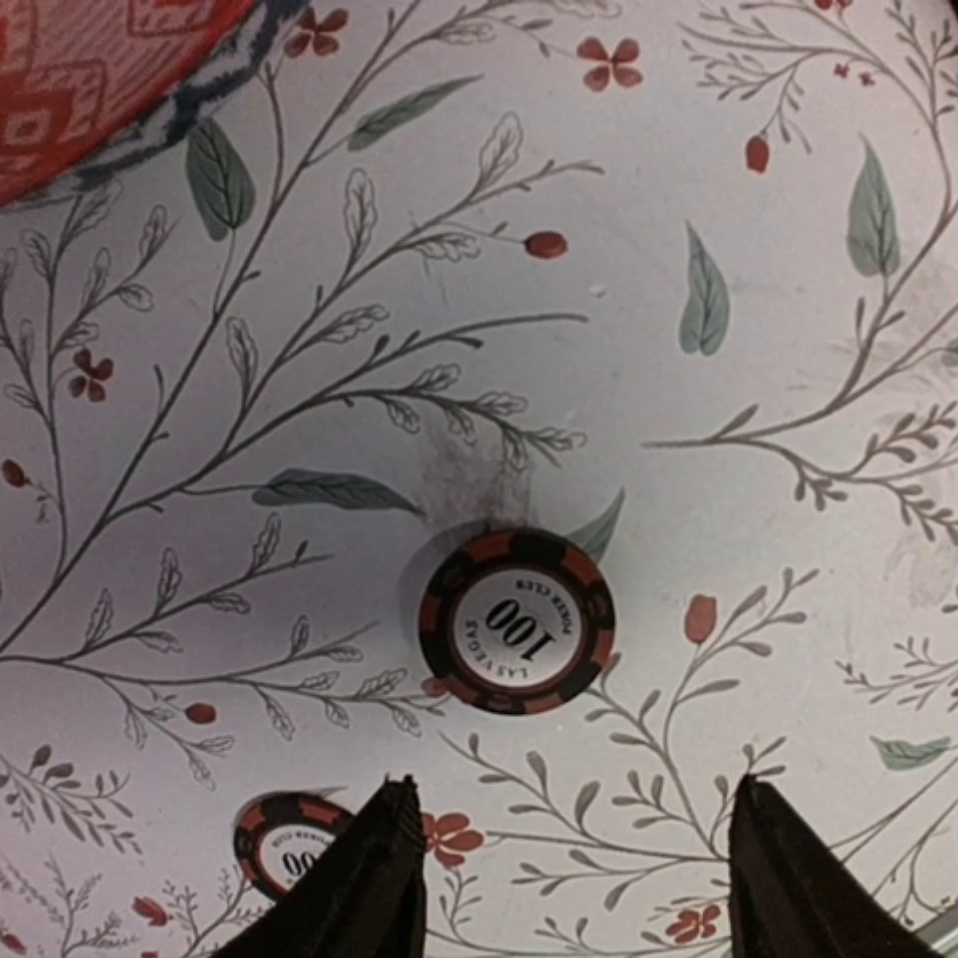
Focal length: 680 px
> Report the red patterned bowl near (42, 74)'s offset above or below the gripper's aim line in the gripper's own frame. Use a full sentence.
The gripper's vertical error to the red patterned bowl near (42, 74), expressed in its own frame, is 4.8 inches up.
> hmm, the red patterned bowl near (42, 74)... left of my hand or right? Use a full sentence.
The red patterned bowl near (42, 74) lies to the gripper's left.
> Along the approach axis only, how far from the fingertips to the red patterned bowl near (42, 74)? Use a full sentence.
In the gripper's forward direction, the gap from the tips to the red patterned bowl near (42, 74) measures 2.4 inches.
